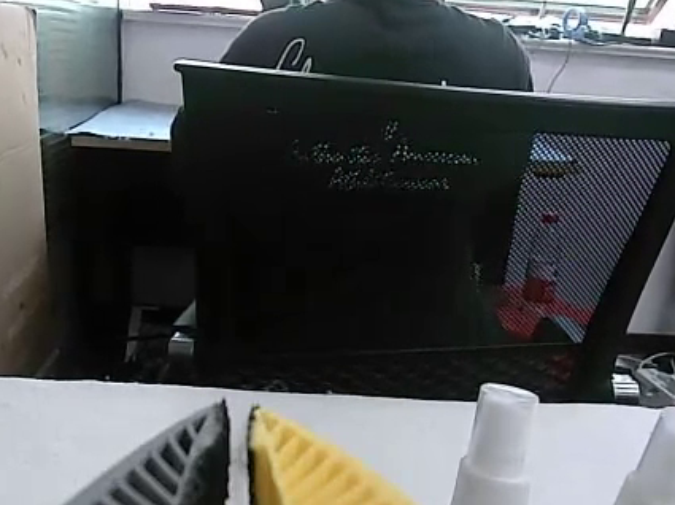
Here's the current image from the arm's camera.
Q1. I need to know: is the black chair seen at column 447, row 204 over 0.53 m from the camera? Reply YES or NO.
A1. YES

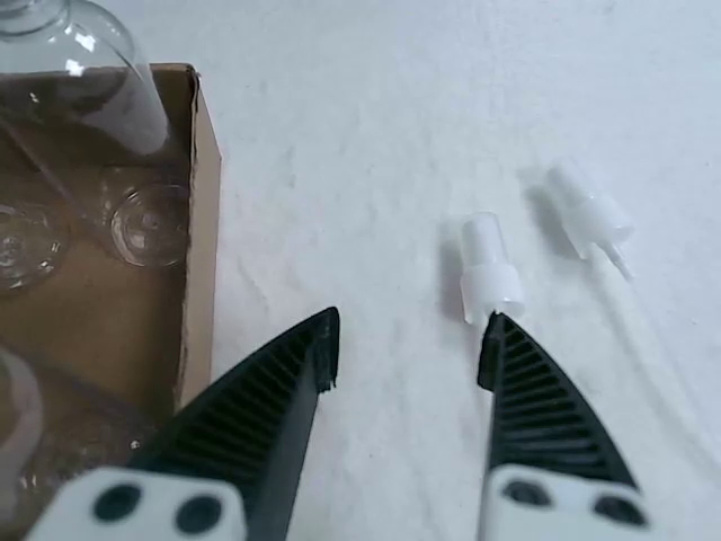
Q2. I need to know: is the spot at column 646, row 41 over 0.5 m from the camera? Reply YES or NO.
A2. NO

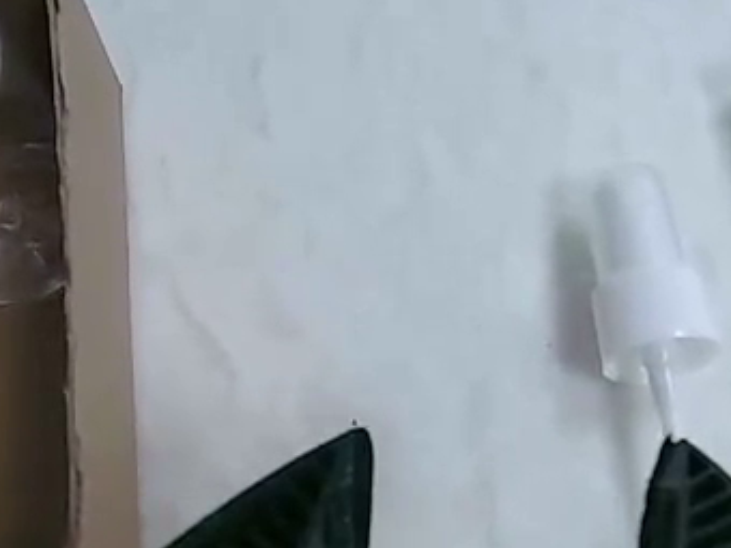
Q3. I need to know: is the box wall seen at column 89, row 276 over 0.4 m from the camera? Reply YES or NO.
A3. NO

